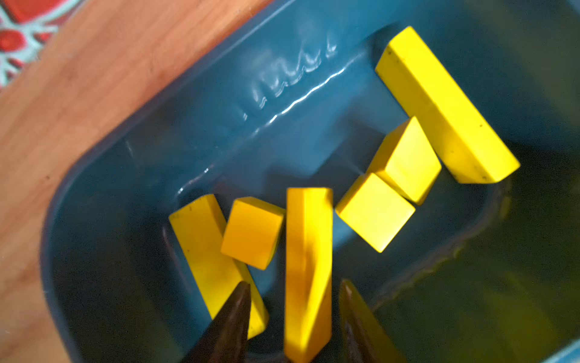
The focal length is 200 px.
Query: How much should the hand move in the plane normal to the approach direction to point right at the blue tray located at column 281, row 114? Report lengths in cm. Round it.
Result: 1 cm left, 6 cm up
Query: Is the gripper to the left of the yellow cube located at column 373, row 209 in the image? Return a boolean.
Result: True
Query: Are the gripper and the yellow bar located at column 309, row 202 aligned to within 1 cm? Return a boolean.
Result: False
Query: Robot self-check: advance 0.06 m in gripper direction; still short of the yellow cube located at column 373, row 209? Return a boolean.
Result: False
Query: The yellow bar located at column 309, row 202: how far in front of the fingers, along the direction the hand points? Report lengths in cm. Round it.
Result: About 3 cm
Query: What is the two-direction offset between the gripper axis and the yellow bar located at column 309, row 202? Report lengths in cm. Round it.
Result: 1 cm right, 3 cm up
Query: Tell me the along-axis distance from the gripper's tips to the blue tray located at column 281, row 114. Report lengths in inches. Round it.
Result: About 3 in
